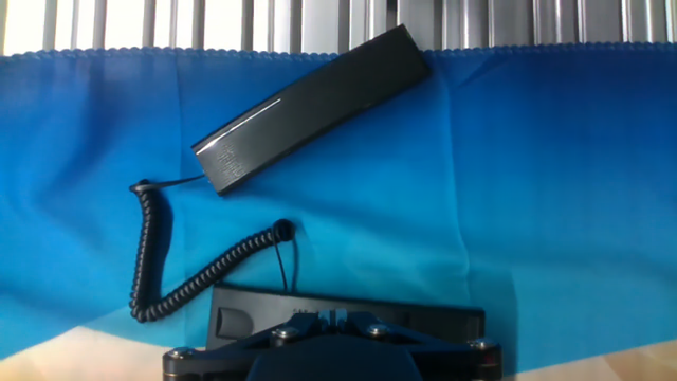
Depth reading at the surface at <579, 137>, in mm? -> 394 mm
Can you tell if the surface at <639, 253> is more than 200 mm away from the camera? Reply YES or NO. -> YES
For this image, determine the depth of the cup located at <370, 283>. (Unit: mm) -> I can't see the cup here.
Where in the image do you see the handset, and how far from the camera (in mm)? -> <312, 106>, 359 mm
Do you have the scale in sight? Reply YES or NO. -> NO
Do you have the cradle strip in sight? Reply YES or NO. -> YES
